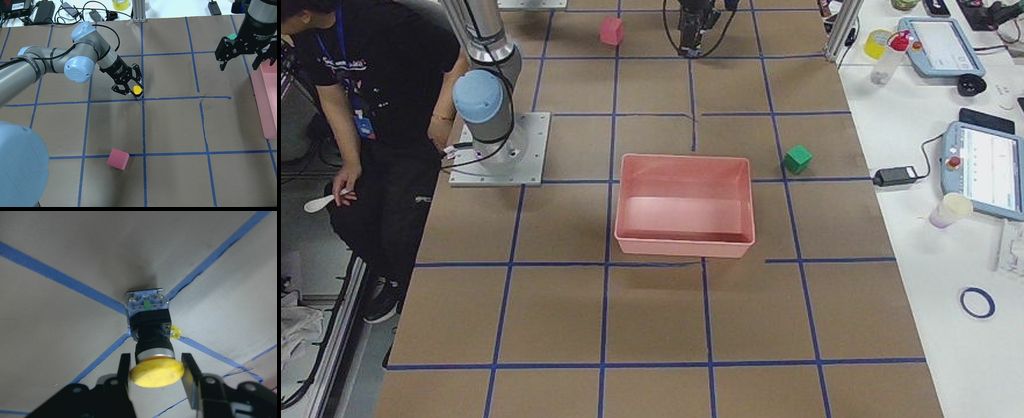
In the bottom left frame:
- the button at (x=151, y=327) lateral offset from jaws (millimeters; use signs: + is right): -4
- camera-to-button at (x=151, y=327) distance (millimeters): 148
